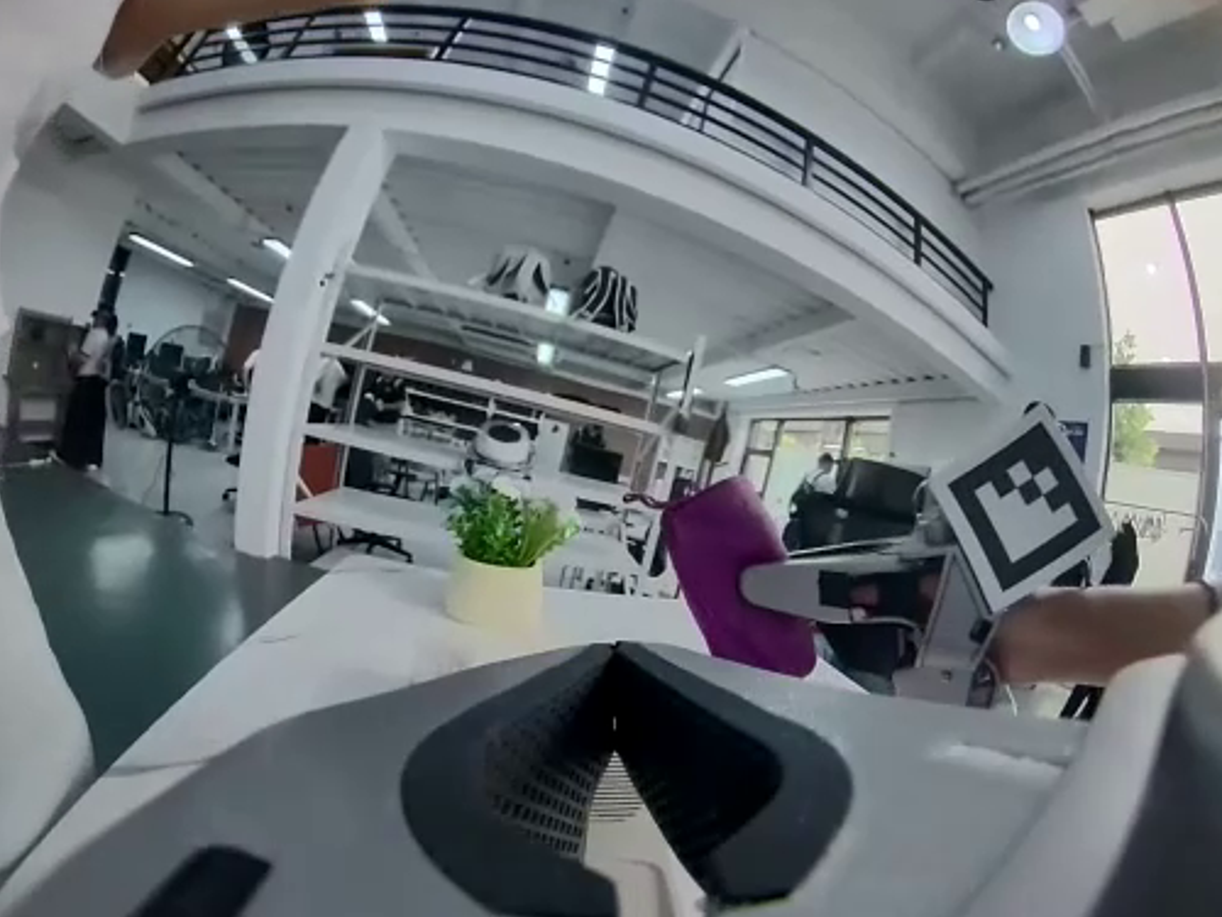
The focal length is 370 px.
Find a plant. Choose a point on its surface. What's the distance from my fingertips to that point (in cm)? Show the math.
Where the fingertips would meet: pixel (637, 626), depth ≈ 11.0 cm
Plant: pixel (497, 529), depth ≈ 42.1 cm
Forward = object depth - fingertip depth = 42.1 - 11.0 = 31.1 cm
Right of the fingertips ≈ -14.4 cm
Down from the fingertips ≈ 3.3 cm
Total distance = sqrt(forward^2 + right^2 + down^2) = sqrt(31.1^2 + (-14.4)^2 + 3.3^2) = 34.4 cm
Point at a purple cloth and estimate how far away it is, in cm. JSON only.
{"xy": [719, 531], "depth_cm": 22.6}
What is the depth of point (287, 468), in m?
1.539
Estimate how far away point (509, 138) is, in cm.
151.6
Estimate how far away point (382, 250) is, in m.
3.228
